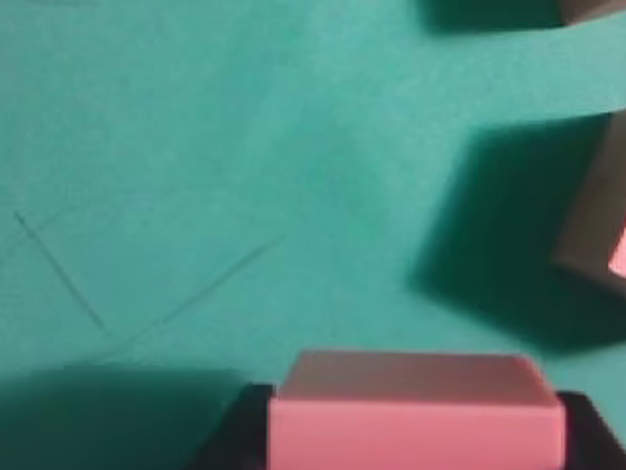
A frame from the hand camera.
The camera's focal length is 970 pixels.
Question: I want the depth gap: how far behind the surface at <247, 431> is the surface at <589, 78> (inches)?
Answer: Depth difference is 2.2 inches.

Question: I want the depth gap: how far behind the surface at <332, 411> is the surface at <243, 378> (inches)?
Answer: Depth difference is 2.4 inches.

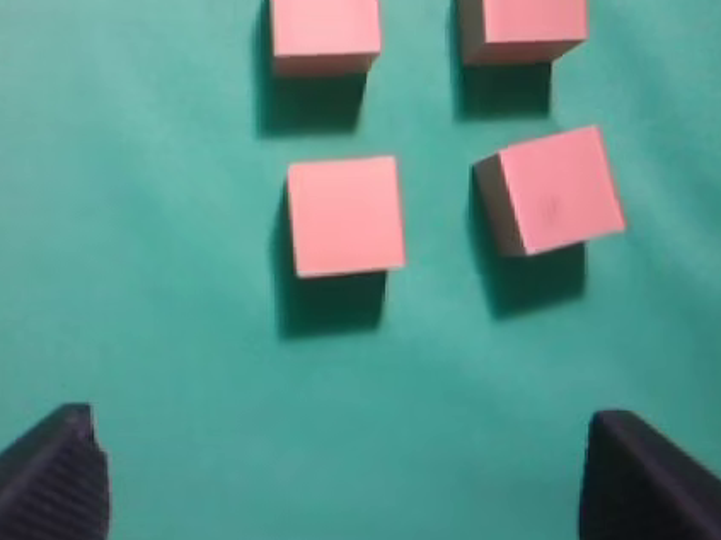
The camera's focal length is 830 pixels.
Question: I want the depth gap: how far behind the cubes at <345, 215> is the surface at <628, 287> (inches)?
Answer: Depth difference is 1.5 inches.

